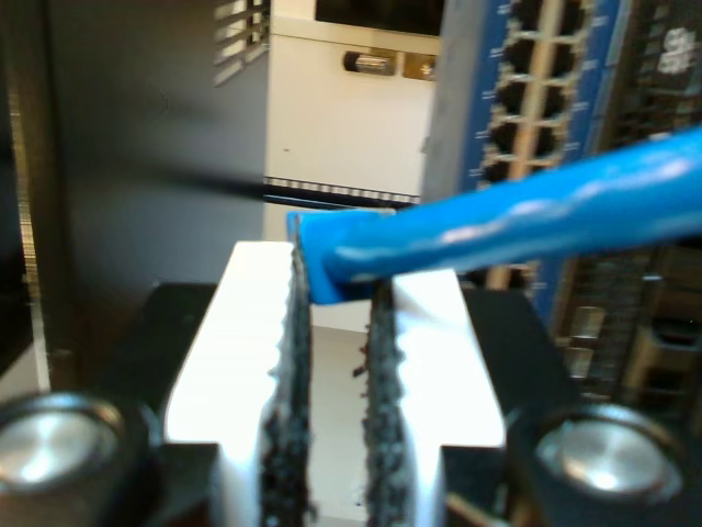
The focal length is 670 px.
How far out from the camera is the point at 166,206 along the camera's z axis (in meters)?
0.403

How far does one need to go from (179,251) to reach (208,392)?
1.245ft

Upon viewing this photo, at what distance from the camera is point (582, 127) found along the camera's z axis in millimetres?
242

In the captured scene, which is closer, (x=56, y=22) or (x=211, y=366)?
(x=211, y=366)

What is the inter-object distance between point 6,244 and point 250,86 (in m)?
0.250

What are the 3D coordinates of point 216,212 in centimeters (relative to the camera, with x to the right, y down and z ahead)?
(-11.1, -3.8, 52.3)

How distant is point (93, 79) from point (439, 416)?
0.267 metres

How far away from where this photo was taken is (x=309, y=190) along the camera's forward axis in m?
0.990

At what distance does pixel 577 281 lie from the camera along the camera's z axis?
0.864 feet

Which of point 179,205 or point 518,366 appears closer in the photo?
point 518,366

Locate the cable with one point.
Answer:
(514,213)

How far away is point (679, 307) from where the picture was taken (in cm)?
25.8

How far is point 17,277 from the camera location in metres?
0.598

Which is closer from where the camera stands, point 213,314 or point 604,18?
point 213,314

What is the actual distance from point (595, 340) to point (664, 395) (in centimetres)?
3.6

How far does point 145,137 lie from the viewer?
0.357 m

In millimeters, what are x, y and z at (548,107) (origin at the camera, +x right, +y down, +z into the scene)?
(68, -56, 242)

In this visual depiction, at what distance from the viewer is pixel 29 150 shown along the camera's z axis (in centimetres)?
25.8
